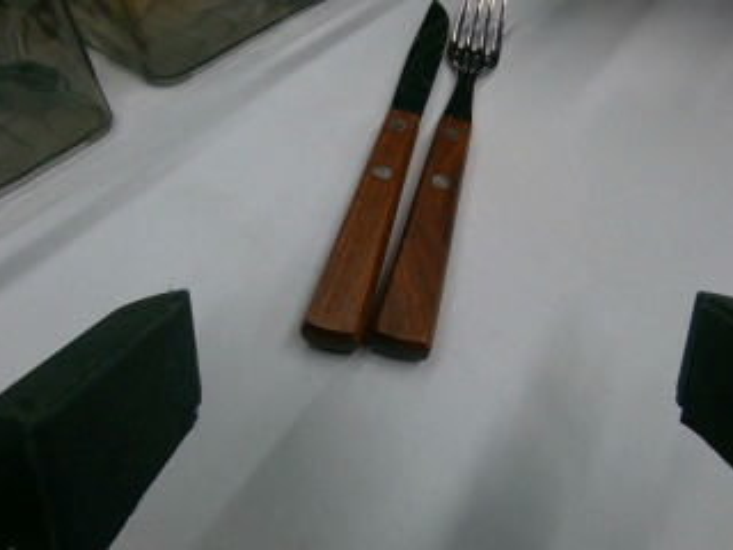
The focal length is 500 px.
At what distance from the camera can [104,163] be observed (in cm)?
17.1

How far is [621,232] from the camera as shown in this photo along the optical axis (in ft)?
0.532

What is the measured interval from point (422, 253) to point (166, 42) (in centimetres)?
12.9

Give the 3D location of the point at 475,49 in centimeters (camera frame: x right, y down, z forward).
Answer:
(5.0, -10.2, 22.2)

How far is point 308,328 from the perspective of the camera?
0.128 metres

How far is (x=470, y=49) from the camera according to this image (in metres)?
0.222

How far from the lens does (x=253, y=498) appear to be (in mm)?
109

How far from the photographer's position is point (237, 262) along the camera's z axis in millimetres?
148

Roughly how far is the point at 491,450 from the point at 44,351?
0.114m

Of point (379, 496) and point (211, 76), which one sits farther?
point (211, 76)

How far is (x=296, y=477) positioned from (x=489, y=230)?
95mm

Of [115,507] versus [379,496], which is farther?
[379,496]

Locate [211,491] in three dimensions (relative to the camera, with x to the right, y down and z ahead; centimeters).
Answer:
(-3.4, 4.7, 11.0)

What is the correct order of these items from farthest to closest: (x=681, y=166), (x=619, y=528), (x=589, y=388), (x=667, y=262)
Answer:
(x=681, y=166), (x=667, y=262), (x=589, y=388), (x=619, y=528)

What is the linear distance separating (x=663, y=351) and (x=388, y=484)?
86 mm

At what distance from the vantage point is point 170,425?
0.078 meters

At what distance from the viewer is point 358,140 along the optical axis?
0.604 ft

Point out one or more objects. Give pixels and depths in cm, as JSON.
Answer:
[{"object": "knife", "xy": [367, 230], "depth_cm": 14.6}]
